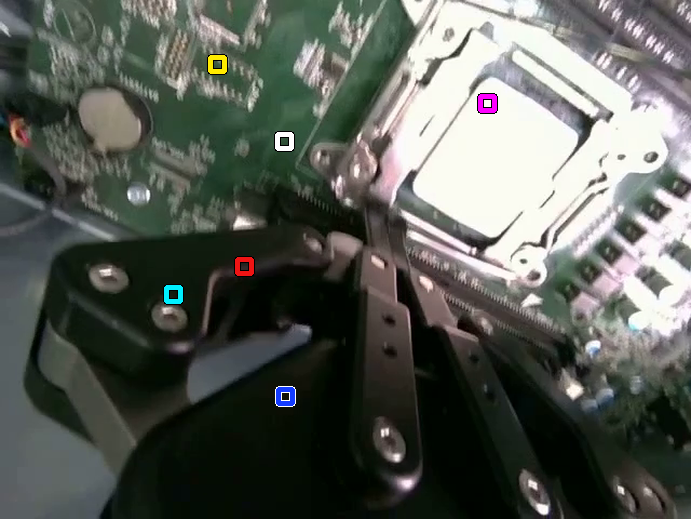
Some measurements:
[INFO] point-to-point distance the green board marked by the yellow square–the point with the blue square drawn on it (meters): 0.107
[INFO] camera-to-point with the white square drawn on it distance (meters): 0.144
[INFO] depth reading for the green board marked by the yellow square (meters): 0.132
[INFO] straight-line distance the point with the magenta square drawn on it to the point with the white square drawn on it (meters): 0.066
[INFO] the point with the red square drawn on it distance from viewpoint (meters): 0.091
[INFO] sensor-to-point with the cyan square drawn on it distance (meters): 0.076
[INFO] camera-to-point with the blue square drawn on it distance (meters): 0.072
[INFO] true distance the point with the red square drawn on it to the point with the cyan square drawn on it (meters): 0.019
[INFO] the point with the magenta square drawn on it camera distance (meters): 0.128
